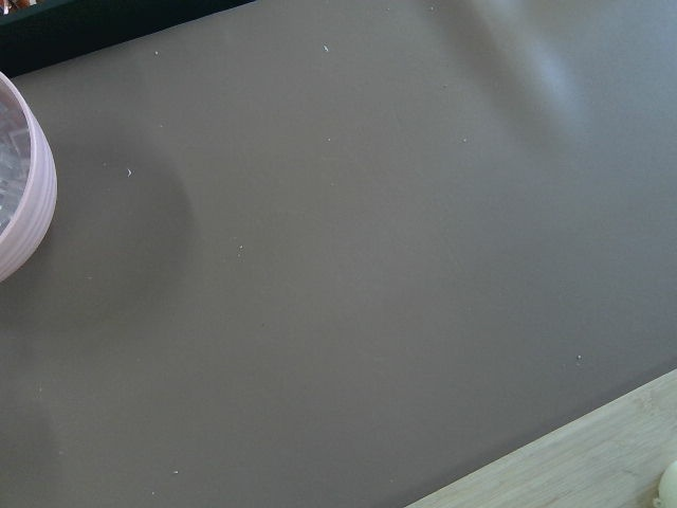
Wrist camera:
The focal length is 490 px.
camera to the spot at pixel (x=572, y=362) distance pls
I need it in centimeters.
roughly 40.7 cm

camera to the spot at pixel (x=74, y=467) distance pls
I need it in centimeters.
roughly 37.6 cm

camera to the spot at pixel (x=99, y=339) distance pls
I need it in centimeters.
roughly 40.0 cm

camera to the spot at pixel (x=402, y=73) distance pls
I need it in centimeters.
roughly 46.8 cm

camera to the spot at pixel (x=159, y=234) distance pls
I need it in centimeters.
roughly 42.3 cm

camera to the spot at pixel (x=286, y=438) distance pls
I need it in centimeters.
roughly 38.6 cm

